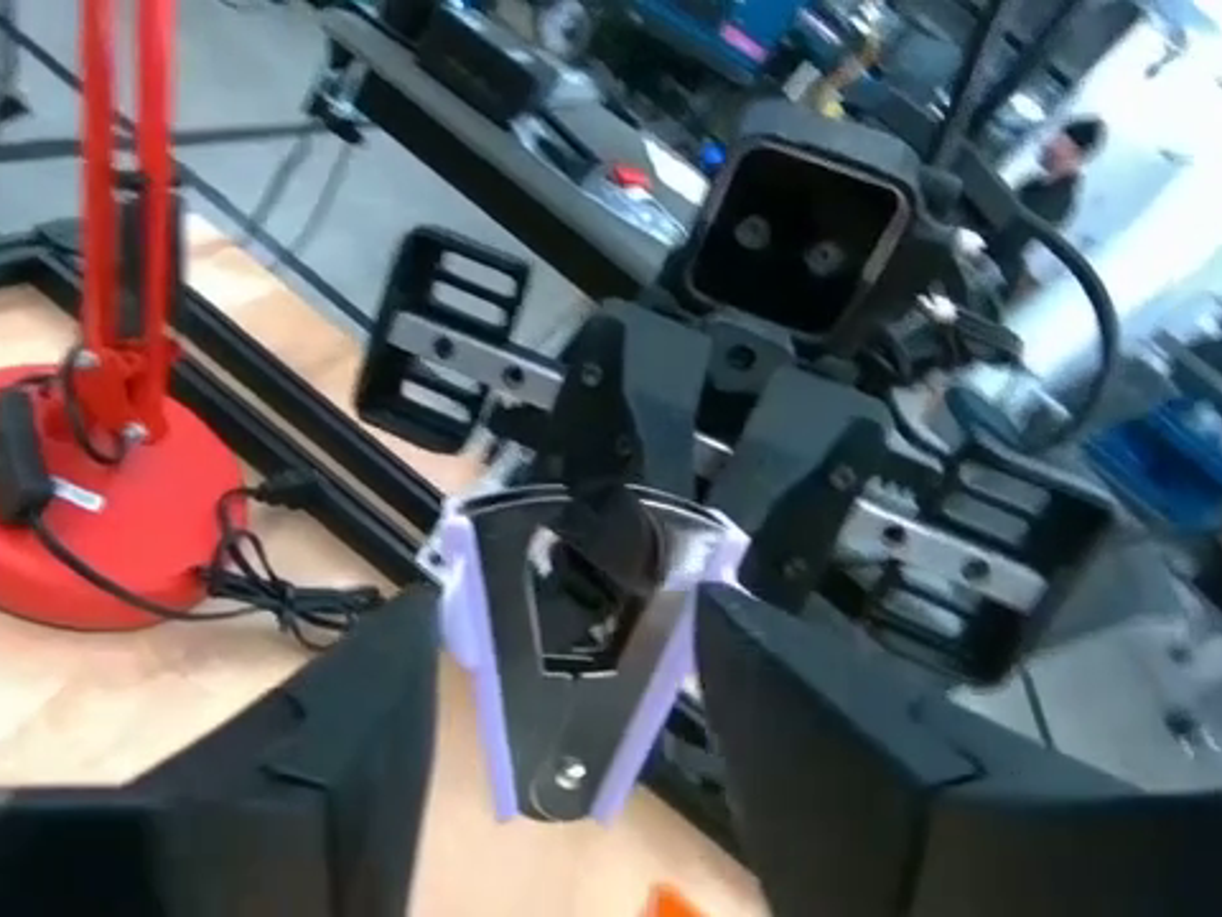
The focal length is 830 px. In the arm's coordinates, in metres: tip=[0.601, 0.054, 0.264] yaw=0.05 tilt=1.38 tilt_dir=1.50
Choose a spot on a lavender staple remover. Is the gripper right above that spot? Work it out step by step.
Lavender staple remover: at (563, 650)
Spot straight below the gripper: below the image
Gap right in the image ~ 0.015 m
Gap up in the image ~ 0.015 m
Image right, in the arm's axes = (cos(yaw), sin(yaw)) = (cos(0.05), sin(0.05)) = (0.999, 0.050)
Image up, in the arm's axes = (-sin(yaw), cos(yaw)) = (-0.050, 0.999)
Move = gap right * image right + gap up * image up = 0.015 * (0.999, 0.050) + 0.015 * (-0.050, 0.999) = (0.014, 0.016) m
Goal = tip + move = (0.601, 0.054) + (0.014, 0.016) = (0.615, 0.070) m
Length of the move = sqrt(0.014**2 + 0.016**2) = 0.021 m
Lined up (within 0.02 m)? 0.021 >= 0.02, so no
